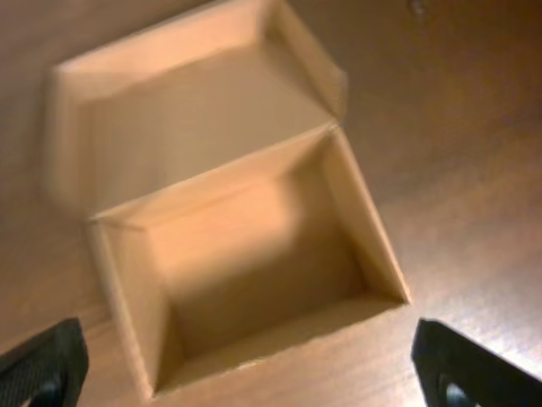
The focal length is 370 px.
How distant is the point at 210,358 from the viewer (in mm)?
311

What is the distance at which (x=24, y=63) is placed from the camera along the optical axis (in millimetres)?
381

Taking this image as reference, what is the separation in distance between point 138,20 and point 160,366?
343 mm

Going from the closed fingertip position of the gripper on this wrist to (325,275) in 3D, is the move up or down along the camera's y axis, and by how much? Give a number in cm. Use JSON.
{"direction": "down", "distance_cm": 3.3}

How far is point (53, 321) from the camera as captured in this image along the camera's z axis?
0.350 m

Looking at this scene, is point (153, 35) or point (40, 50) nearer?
point (153, 35)

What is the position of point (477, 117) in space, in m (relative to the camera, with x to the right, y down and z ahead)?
(0.200, -0.084, 0.364)

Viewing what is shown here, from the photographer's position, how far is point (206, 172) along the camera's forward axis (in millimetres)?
265

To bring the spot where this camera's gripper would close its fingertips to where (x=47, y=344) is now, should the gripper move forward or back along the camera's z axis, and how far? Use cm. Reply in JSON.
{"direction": "back", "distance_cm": 2.0}

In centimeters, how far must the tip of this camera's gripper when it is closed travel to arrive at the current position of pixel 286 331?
22.6

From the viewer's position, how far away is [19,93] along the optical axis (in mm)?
377

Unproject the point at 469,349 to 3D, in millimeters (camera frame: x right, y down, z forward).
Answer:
(40, 30, 76)

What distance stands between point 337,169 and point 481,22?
9.04 inches

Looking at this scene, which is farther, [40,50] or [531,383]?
[40,50]

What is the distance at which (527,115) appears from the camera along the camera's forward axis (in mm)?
364

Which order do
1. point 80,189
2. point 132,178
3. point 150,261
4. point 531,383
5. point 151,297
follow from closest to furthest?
point 531,383 < point 132,178 < point 151,297 < point 150,261 < point 80,189

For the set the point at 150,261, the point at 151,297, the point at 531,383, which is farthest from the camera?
the point at 150,261

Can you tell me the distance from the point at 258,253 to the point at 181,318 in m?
0.096

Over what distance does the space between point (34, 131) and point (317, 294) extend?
0.336 meters

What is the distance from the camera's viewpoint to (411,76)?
0.370m

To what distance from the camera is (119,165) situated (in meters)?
0.280

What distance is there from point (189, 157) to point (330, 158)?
0.124 meters

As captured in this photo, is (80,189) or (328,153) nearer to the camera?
(328,153)

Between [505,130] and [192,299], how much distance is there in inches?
13.50

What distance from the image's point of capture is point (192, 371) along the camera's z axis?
0.941 feet

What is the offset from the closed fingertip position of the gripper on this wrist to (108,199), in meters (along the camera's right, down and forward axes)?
(-0.114, -0.037, 0.168)

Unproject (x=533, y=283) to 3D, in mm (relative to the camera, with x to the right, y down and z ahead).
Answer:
(241, 73, 346)
